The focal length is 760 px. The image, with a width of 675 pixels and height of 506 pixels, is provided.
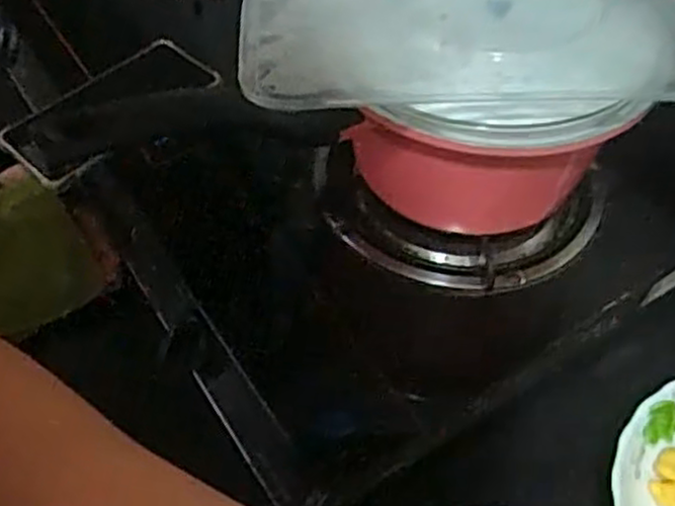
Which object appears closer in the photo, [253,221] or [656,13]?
[656,13]

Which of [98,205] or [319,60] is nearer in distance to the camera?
[319,60]

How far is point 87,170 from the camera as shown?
0.561 meters

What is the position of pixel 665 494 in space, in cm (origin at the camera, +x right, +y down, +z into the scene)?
(20.2, 14.8, 47.3)

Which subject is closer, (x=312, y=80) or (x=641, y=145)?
(x=312, y=80)

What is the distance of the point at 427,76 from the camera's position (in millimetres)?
360

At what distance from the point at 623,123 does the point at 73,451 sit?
0.300 metres

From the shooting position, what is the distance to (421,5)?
408 mm

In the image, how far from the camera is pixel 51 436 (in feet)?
0.889

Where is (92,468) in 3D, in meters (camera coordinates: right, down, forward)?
(-0.083, 0.073, 0.259)

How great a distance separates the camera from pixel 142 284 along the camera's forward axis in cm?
58.0

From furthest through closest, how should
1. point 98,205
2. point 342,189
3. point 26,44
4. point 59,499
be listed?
point 26,44 > point 98,205 > point 342,189 > point 59,499

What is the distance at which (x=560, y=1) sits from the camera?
0.421 meters

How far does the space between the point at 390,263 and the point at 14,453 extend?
292 mm

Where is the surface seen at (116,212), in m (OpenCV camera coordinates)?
(-0.166, -0.031, 0.571)

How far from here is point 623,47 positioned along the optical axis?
0.393m

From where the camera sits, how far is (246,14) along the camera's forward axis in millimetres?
423

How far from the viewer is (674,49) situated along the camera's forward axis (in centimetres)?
39.0

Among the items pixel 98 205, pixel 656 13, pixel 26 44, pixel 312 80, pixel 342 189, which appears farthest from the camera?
pixel 26 44

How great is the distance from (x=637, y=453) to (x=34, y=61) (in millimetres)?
590

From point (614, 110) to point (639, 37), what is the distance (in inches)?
1.94

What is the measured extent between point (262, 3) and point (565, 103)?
18.1 centimetres

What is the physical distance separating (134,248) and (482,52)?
313mm
